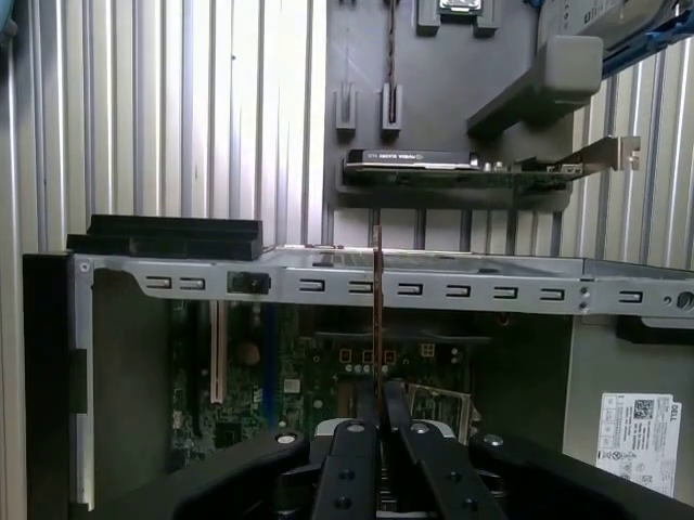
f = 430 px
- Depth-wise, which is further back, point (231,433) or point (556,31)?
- That would be point (231,433).
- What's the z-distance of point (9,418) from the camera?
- 14.3 inches or so.
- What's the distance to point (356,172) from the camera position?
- 11.4 inches.
